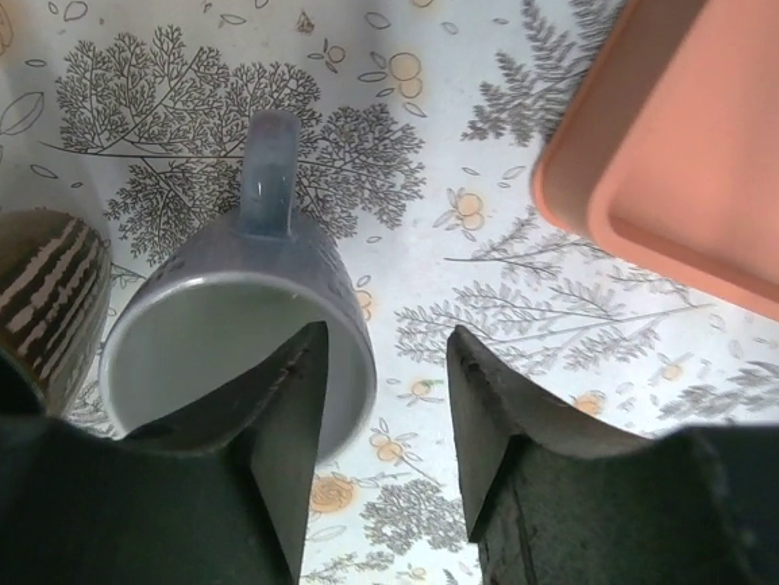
The flowery table cloth near [118, 58] would end up on which side, right or left, if the picture were turned through 180°?
right
Is the strip of image to the left of the mug near [262, 273] wider than the strip to its right?
no
Should the camera swing right or left to bring the flowery table cloth near [118, 58] toward the centre of the view?
left
